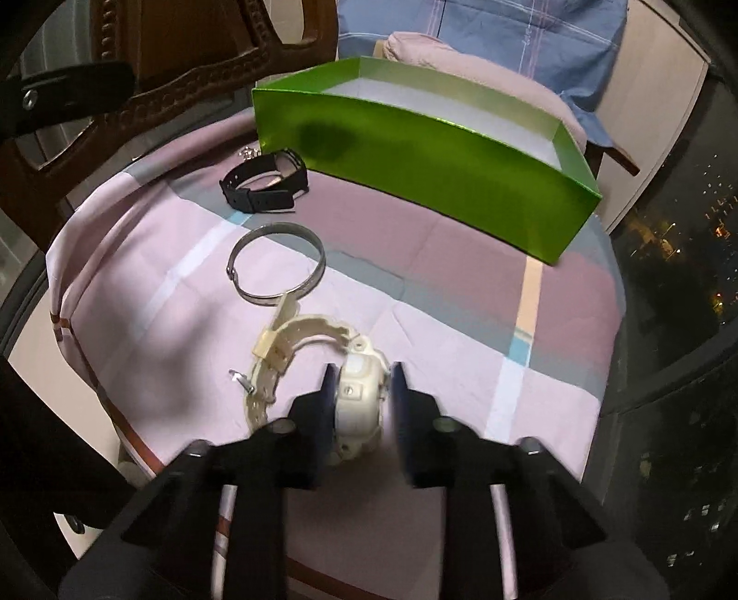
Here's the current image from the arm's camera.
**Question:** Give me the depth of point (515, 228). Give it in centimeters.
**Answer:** 18 centimeters

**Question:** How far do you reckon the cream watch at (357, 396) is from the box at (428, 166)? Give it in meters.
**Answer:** 0.15 meters

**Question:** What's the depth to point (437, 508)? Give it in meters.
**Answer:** 0.10 meters

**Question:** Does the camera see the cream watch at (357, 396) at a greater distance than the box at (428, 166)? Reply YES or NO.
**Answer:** NO

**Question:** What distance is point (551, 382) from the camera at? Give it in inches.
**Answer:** 5 inches

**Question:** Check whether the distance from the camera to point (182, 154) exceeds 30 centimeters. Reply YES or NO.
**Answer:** NO

